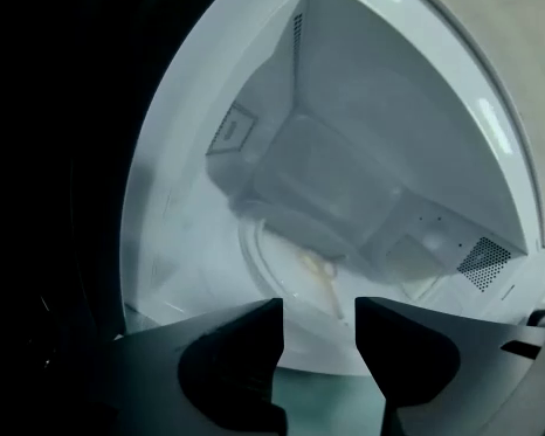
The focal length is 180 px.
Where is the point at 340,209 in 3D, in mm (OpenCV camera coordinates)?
(134, -16, 330)

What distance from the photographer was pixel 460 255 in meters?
0.169

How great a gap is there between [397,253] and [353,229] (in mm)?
102

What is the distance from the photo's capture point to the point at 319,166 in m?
0.302

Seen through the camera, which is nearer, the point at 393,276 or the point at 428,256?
the point at 428,256

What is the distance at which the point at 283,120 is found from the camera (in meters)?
0.262

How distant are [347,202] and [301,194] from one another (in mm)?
94

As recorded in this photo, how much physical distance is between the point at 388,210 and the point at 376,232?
52 millimetres

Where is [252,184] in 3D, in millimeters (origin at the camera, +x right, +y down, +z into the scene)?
(-38, -61, 320)

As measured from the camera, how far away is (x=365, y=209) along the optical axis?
1.055 ft

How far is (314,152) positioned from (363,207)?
148 mm

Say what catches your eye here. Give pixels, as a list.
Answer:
- turntable plate (287,264)

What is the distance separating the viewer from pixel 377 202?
1.021ft

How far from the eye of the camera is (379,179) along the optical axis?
0.957 ft

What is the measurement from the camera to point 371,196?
30.9 cm

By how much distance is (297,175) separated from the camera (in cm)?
31.3
